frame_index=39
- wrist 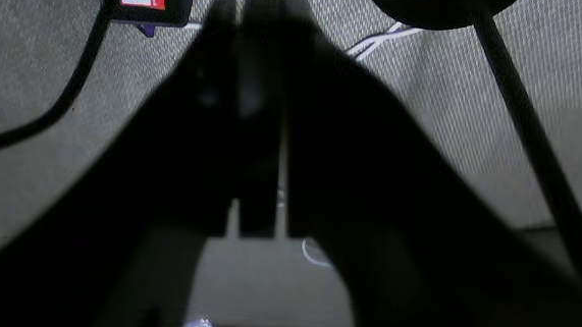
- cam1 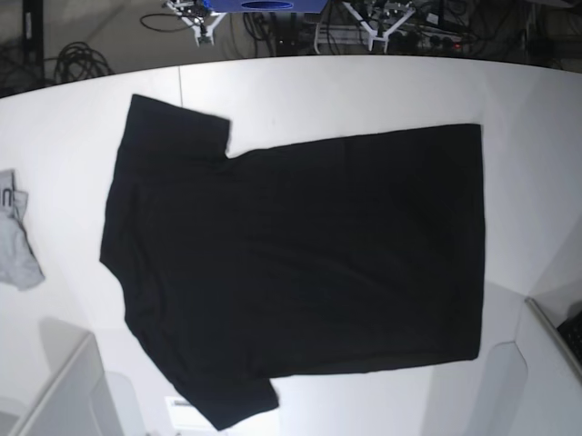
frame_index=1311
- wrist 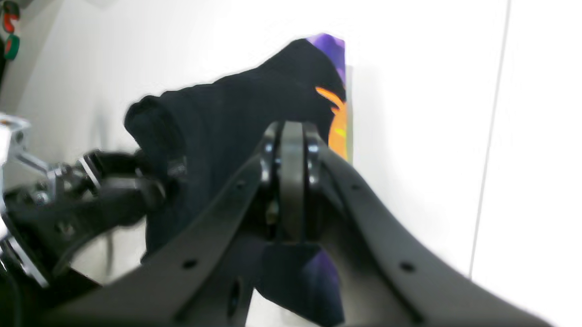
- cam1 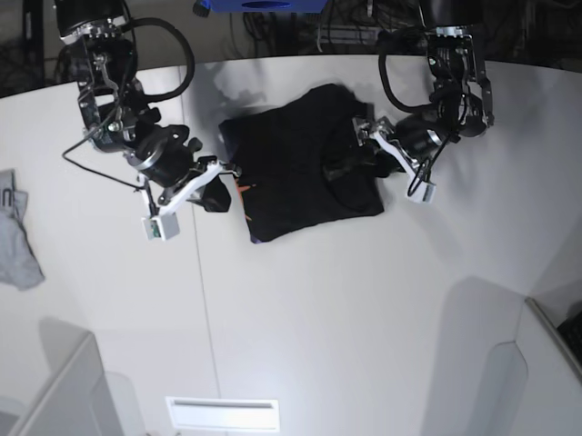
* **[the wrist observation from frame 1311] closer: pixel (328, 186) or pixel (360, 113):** Pixel (328, 186).
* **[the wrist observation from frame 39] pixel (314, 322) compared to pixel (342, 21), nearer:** Pixel (342, 21).
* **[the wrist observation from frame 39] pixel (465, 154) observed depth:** 0.970 m.
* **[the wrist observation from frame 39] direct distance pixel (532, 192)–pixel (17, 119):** 0.911 m.
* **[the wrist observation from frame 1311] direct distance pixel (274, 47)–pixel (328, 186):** 0.222 m.
